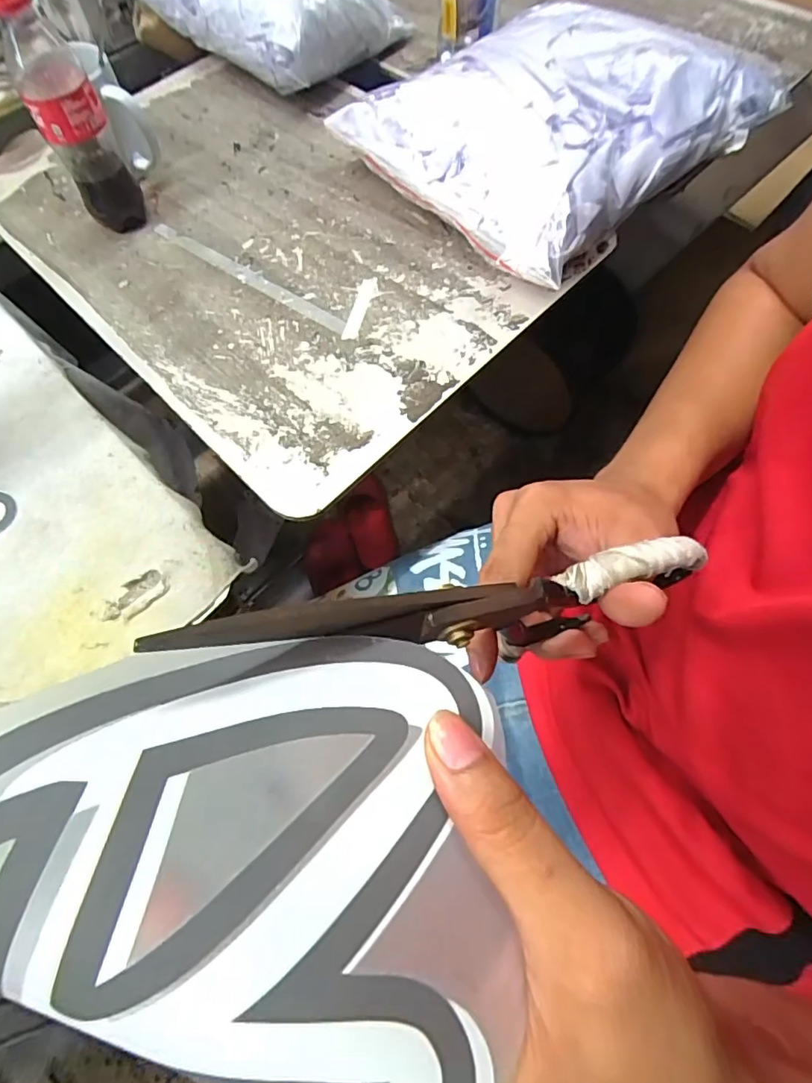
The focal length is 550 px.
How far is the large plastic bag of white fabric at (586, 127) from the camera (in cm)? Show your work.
Endpoints: (488, 262), (762, 56)
Actual size: about 33.0 cm
Size in pixels = sqrt((762 - 488)^2 + (262 - 56)^2) = 343 px
Distance = focal length * actual size / size in pixels = 550 * 33.0 / 343 = 52.9 cm
